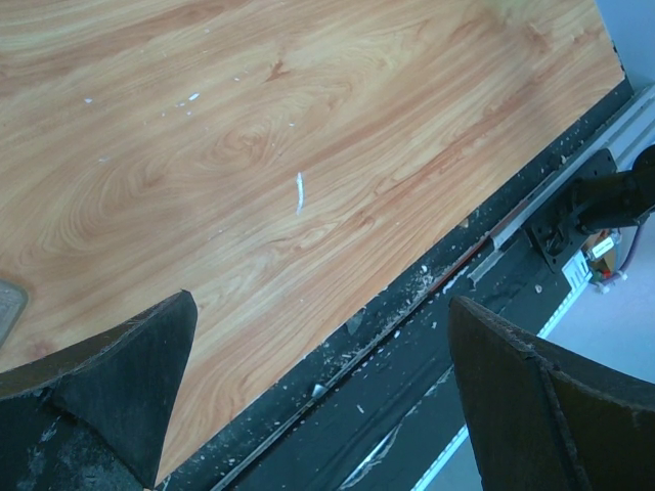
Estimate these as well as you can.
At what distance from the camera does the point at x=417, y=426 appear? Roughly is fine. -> Looks like 0.39 meters.
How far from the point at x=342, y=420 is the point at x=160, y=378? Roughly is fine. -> Somewhere around 0.27 meters.
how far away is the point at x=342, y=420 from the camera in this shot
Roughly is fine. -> That's 0.36 meters.
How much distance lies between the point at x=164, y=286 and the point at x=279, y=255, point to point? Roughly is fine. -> About 0.09 meters.
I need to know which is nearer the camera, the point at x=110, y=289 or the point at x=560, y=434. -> The nearer one is the point at x=560, y=434.
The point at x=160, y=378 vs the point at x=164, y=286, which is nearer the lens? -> I'd say the point at x=160, y=378.
